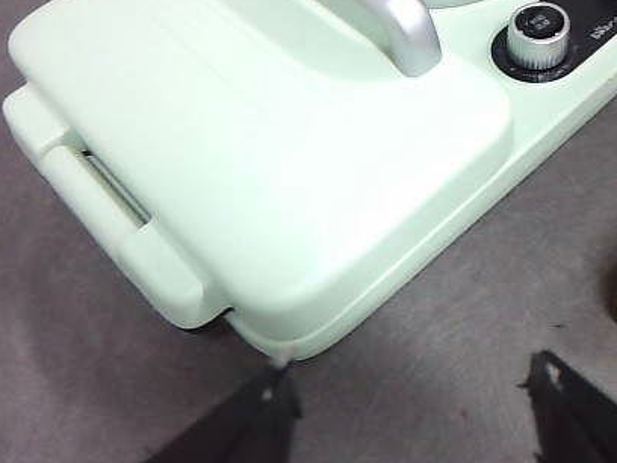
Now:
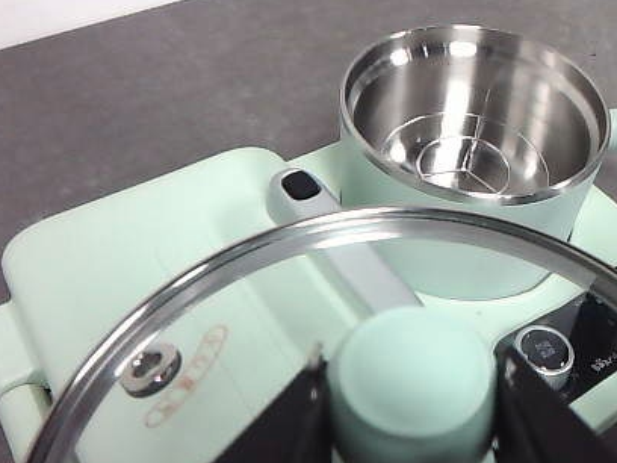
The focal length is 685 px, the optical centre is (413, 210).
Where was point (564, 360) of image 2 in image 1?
[559, 30]
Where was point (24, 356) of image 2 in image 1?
[53, 122]
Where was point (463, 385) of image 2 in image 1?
moved
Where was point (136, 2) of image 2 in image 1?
out of view
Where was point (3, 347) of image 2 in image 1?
[32, 118]
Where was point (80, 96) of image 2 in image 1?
out of view
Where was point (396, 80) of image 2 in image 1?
out of view
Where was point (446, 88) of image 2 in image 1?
out of view
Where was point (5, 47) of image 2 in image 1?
out of view
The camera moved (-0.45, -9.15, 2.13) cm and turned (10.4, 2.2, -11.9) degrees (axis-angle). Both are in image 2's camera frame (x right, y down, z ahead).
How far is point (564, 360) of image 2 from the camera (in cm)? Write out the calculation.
In image 1: (559, 30)
Lens distortion: small
Corrected for the turn = (559, 30) rotated by (-10.4, -2.2, 11.9) degrees = (548, 188)
Shift in y = 188 - 360 = -172 px
Pixels from centre = 188 - 210 = -22 px
Depth = (focal length * move down - pixels from centre * move ahead) / shift = (685 * (-9.15) - (-22) * 2.13) / (-172) = (-6267.75 - (-46.86)) / (-172) = -6220.89 / (-172) = 36.2 cm
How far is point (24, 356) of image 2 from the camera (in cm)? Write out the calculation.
In image 1: (53, 122)
Lens distortion: small
Corrected for the turn = (53, 122) rotated by (-10.4, -2.2, 11.9) degrees = (39, 170)
Shift in y = 170 - 356 = -186 px
Pixels from centre = 170 - 210 = -40 px
Depth = (focal length * move down - pixels from centre * move ahead) / shift = (685 * (-9.15) - (-40) * 2.13) / (-186) = (-6267.75 - (-85.2)) / (-186) = -6182.55 / (-186) = 33.2 cm
